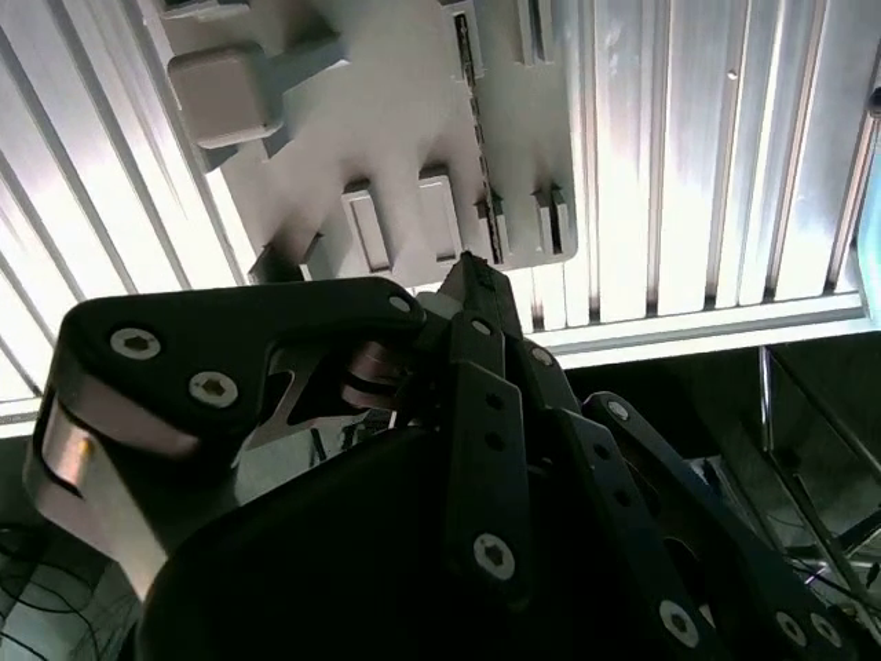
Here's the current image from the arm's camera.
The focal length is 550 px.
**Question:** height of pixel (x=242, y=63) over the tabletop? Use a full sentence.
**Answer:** Relative to the tabletop, the height of pixel (x=242, y=63) is 5.7in.

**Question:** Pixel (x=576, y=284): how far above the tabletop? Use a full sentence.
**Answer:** Relative to the tabletop, the height of pixel (x=576, y=284) is 0.0in.

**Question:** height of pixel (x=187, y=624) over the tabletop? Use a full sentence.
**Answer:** Measured up from the tabletop, pixel (x=187, y=624) is at 11.9in.

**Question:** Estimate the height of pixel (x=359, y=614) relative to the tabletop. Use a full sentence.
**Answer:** Measured up from the tabletop, pixel (x=359, y=614) is at 11.7in.

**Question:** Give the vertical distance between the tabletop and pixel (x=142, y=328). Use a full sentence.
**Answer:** Relative to the tabletop, the height of pixel (x=142, y=328) is 10.4in.

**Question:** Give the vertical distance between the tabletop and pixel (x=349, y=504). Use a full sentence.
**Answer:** Measured up from the tabletop, pixel (x=349, y=504) is at 11.1in.

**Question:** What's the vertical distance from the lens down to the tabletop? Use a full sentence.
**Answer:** The camera is 13.0in above the tabletop.

